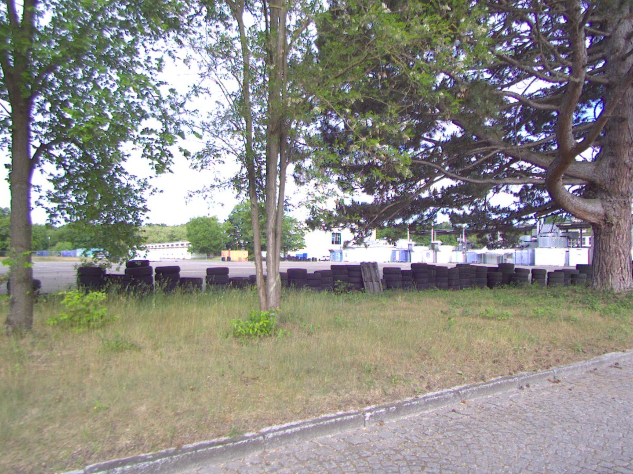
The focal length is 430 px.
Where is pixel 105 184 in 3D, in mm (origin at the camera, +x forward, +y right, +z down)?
(8441, -4207, -1011)

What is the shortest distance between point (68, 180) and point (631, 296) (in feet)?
43.8

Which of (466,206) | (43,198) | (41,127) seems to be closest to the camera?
(41,127)

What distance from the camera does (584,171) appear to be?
531 inches

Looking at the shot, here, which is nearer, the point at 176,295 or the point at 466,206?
the point at 176,295

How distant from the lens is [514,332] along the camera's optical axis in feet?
22.2

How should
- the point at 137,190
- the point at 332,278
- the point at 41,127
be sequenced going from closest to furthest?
the point at 41,127 < the point at 137,190 < the point at 332,278

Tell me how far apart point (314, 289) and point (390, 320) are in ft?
15.0

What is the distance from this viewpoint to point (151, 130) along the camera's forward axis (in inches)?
197

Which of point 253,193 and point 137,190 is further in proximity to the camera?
point 137,190

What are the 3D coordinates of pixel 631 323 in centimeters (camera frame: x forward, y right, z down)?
(859, 603, 159)

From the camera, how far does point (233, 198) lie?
27.1ft

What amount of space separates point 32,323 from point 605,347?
29.9 ft

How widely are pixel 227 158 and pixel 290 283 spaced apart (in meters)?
4.50

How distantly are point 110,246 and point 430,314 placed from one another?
23.6 ft

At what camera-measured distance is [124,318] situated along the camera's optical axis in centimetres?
748

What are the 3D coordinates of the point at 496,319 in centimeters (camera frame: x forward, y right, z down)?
(795, 322, 143)

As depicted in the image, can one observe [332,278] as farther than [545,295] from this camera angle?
Yes

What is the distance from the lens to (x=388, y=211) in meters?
12.8

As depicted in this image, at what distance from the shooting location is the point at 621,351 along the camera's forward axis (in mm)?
6939

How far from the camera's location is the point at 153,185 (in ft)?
31.2

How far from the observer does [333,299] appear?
10.8 metres

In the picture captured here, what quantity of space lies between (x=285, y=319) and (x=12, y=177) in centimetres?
454
